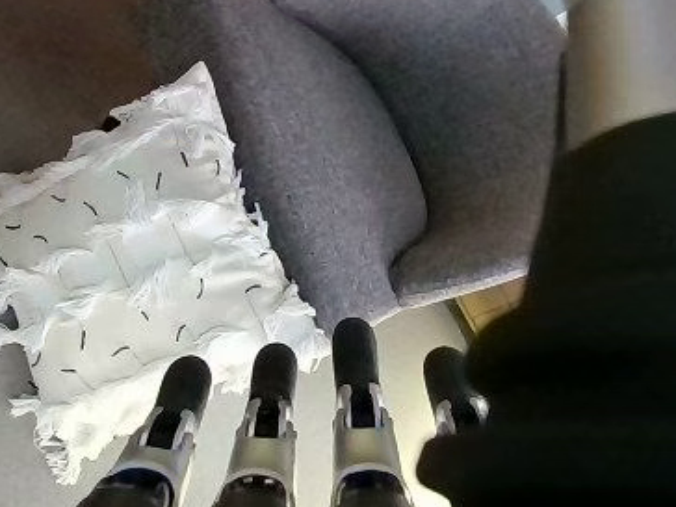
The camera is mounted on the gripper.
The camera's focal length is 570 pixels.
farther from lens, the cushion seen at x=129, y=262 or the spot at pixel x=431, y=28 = the spot at pixel x=431, y=28
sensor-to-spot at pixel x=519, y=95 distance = 1.03 meters
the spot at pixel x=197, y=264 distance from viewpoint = 0.57 meters
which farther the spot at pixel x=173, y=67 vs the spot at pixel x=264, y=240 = the spot at pixel x=173, y=67
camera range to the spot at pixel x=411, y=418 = 1.34 meters
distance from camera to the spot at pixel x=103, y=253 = 0.58 meters
